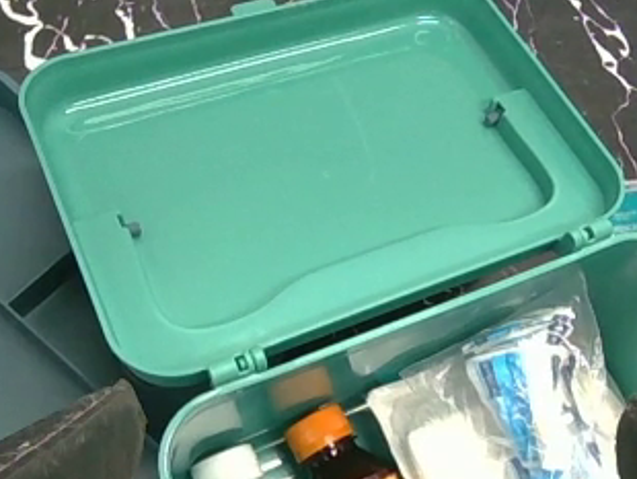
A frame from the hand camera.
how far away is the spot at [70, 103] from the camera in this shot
around 348 millimetres
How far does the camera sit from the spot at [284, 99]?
around 367 millimetres
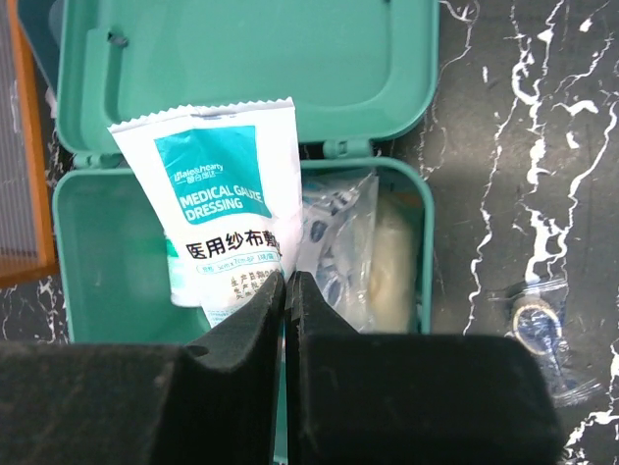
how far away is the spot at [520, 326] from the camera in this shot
around 262 millimetres
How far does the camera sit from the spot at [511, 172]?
around 257 millimetres
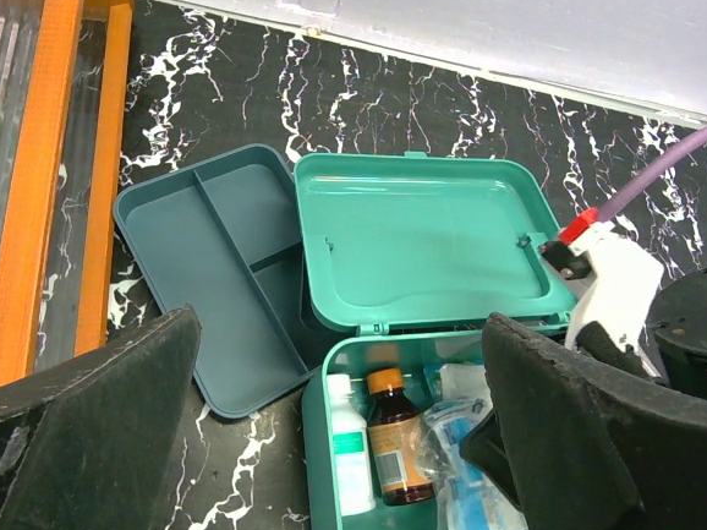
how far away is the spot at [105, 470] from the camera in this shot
around 93 millimetres
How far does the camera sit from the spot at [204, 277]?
around 412 millimetres
